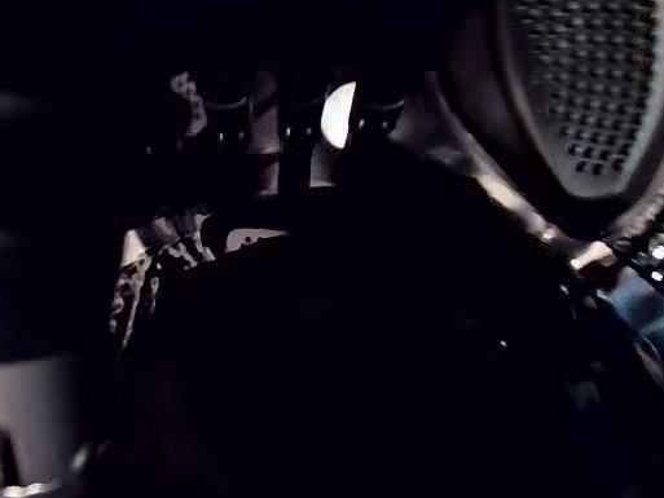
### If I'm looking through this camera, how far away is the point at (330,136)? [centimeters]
Seen from the camera, the point at (330,136) lies at a depth of 14.5 centimeters.

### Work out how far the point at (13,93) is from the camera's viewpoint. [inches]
The camera is separated from the point at (13,93) by 2.0 inches.

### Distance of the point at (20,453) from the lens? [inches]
From where the picture was taken, the point at (20,453) is about 3.1 inches away.

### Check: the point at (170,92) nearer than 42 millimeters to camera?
No

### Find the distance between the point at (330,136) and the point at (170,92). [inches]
The distance from the point at (330,136) to the point at (170,92) is 3.4 inches.

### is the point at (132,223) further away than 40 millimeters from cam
Yes

